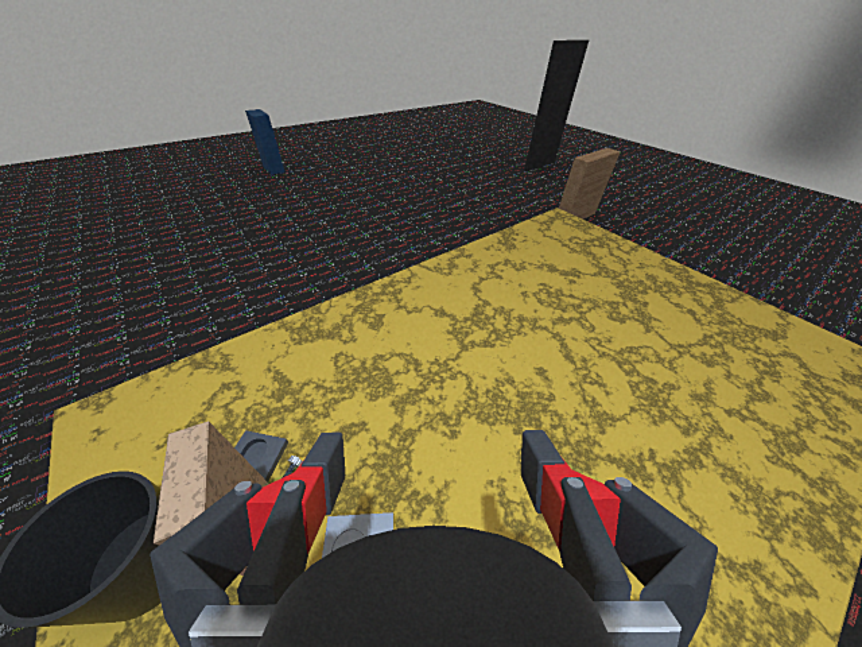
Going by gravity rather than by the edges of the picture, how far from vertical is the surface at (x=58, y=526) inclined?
approximately 3°
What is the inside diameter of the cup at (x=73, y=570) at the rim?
approximately 0.08 m
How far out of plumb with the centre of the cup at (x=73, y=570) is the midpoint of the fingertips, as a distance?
approximately 0.23 m
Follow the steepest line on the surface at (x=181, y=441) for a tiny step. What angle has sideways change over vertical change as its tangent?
approximately 90°
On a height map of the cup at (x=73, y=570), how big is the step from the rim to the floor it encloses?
approximately 0.07 m
